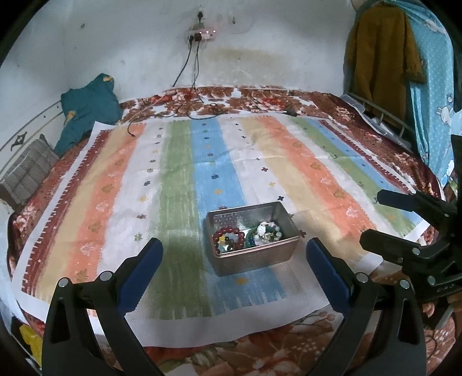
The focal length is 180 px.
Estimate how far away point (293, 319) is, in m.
0.20
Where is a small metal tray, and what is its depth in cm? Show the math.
Pixel: (244, 218)
Edge pixels: (248, 205), (258, 268)
Size in pixels = sqrt((258 - 248)^2 + (268 - 205)^2) = 64 px
True size ≈ 11.3 cm
Distance from the camera = focal length * true size / size in pixels = 180 * 11.3 / 64 = 31.8 cm
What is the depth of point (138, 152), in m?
0.55
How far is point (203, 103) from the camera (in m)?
0.91
